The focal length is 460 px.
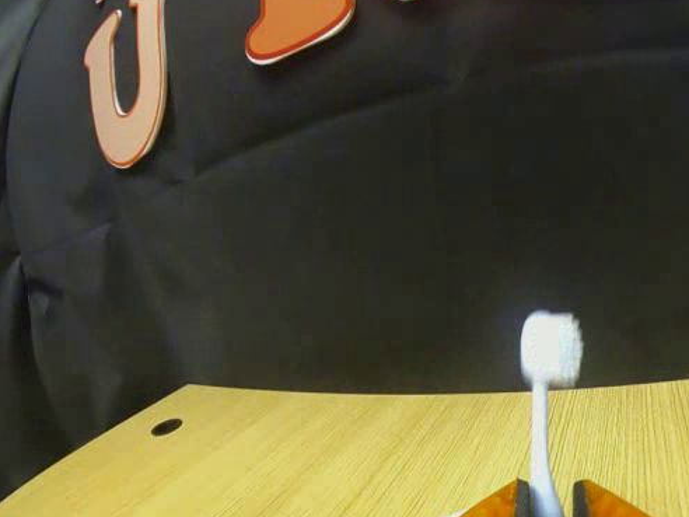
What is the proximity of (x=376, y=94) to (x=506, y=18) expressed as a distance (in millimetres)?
122

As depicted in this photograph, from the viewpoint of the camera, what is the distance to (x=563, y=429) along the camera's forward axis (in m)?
0.326

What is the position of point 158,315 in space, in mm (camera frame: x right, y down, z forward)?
(-325, 95, 712)

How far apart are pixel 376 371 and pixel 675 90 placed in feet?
1.416

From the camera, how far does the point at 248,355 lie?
0.613 metres

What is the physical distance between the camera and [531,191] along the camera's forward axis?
311 mm

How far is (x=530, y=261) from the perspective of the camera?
1.109ft

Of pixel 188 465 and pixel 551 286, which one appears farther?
pixel 188 465

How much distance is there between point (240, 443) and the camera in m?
0.504

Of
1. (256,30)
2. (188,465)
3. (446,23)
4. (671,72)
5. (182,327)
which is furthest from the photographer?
(182,327)

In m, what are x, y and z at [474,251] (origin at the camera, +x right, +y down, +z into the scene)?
(0.107, -0.007, 0.362)

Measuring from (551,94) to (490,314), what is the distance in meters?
0.221

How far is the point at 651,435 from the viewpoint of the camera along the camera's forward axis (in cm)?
26.3

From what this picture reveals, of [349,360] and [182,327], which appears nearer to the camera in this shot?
[349,360]

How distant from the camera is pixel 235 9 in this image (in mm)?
383

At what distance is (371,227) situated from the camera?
405mm

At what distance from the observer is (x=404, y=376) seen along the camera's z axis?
47.9cm

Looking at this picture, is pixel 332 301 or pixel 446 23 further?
pixel 332 301

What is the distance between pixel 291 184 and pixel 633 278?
0.322 m

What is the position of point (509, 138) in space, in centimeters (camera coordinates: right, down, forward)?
(11.3, -10.2, 30.2)

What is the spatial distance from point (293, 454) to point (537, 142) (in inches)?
16.27

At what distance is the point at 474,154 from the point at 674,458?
0.997ft

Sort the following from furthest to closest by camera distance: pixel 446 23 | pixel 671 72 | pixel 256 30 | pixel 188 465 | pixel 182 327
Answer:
pixel 182 327 → pixel 188 465 → pixel 256 30 → pixel 446 23 → pixel 671 72
